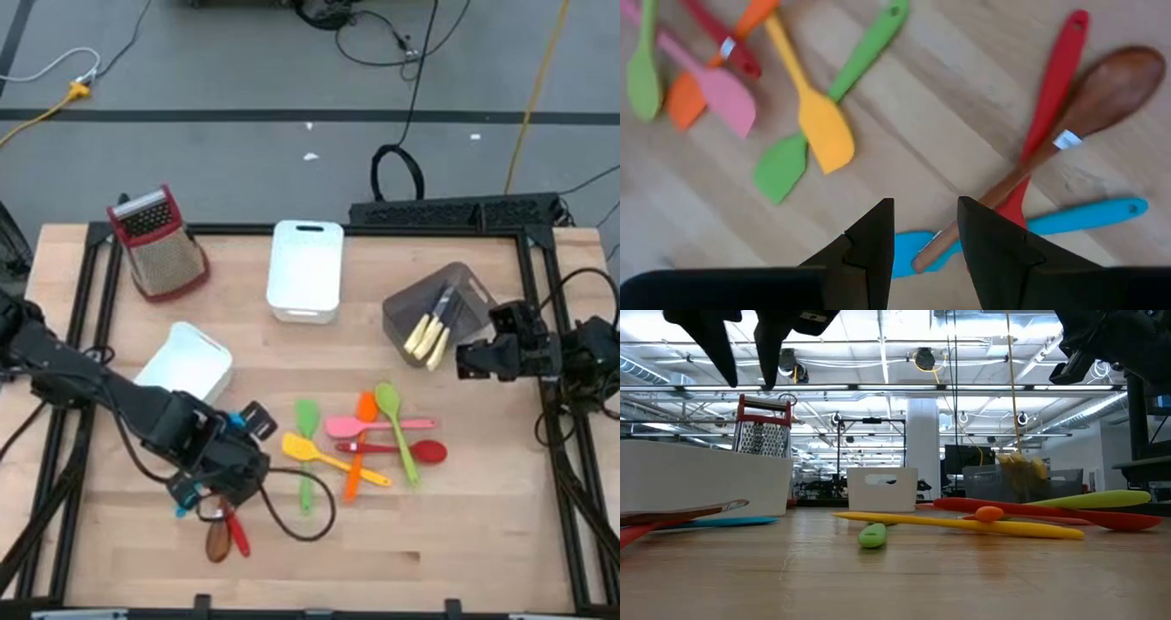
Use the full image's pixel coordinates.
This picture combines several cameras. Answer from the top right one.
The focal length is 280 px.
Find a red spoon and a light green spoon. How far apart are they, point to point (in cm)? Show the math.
Red spoon: at (1050, 102), depth ≈ 18.7 cm
Light green spoon: at (641, 69), depth ≈ 25.1 cm
Offset across the image ≈ 34.0 cm
Depth offset = 25.1 - 18.7 = 6.4 cm
Distance = √(offset across the image² + depth offset²) = √(34.0² + 6.4²) = 34.6 cm
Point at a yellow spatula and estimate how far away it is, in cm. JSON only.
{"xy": [814, 108], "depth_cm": 22.4}
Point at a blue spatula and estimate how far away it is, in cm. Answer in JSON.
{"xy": [1068, 219], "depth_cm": 20.0}
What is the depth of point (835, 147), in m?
0.23
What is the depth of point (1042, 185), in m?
0.21
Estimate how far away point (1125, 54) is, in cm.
16.9
